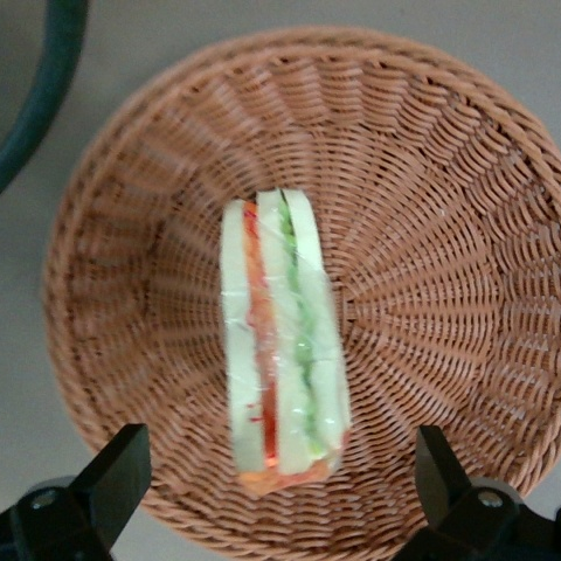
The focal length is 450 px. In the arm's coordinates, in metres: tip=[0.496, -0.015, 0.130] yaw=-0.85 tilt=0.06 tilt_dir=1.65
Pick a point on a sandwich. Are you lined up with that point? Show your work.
Sandwich: pixel (283, 344)
Going straight down, the gripper lands at: (289, 420)
Gap right in the image ≈ -0.004 m
Gap up in the image ≈ 0.024 m
Image right, in the arm's axes = (cos(yaw), sin(yaw)) = (cos(-0.85), sin(-0.85)) = (0.660, -0.751)
Image up, in the arm's axes = (-sin(yaw), cos(yaw)) = (0.751, 0.660)
Move = gap right · image right + gap up · image up = -0.004 · (0.660, -0.751) + 0.024 · (0.751, 0.660) = (0.015, 0.019) m
Goal = tip + move = (0.496, -0.015) + (0.015, 0.019) = (0.511, 0.004) m
Length of the move = √(0.015² + 0.019²) = 0.024 m
Lined up (within 0.02 m)? 0.024 ≥ 0.02, so no
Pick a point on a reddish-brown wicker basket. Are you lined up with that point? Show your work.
Reddish-brown wicker basket: pixel (469, 269)
Going straight down, the gripper lands at: (289, 420)
Gap right in the image ≈ 0.095 m
Gap up in the image ≈ 0.048 m
Image right, in the arm's axes = (cos(yaw), sin(yaw)) = (cos(-0.85), sin(-0.85)) = (0.660, -0.751)
Image up, in the arm's axes = (-sin(yaw), cos(yaw)) = (0.751, 0.660)
Move = gap right · image right + gap up · image up = 0.095 · (0.660, -0.751) + 0.048 · (0.751, 0.660) = (0.099, -0.040) m
Goal = tip + move = (0.496, -0.015) + (0.099, -0.040) = (0.595, -0.055) m
Length of the move = √(0.099² + (-0.040)²) = 0.107 m
Lined up (within 0.02 m)? 0.107 ≥ 0.02, so no
